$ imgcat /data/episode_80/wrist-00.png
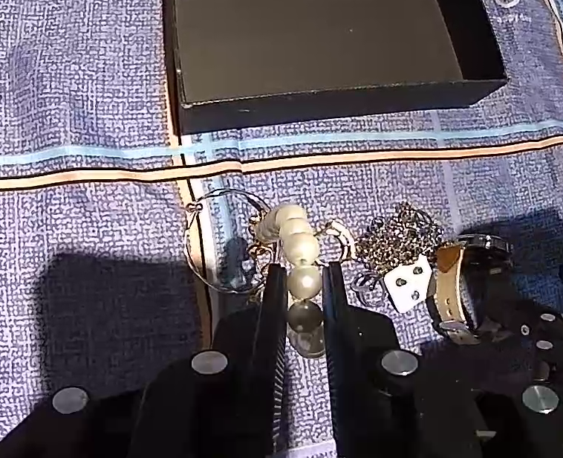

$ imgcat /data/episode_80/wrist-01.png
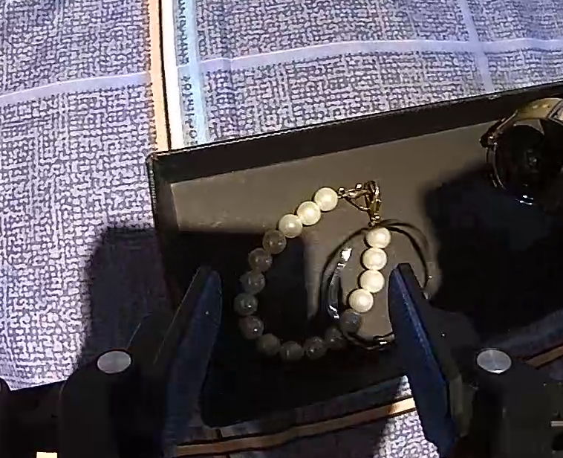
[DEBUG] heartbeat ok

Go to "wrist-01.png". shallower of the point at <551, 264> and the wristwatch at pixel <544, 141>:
The wristwatch at pixel <544, 141>.
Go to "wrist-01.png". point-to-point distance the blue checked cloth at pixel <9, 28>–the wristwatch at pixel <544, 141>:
10 inches.
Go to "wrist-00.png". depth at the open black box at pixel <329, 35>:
11 inches.
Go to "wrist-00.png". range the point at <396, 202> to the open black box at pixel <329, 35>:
5 inches.
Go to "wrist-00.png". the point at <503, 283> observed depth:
9 inches.
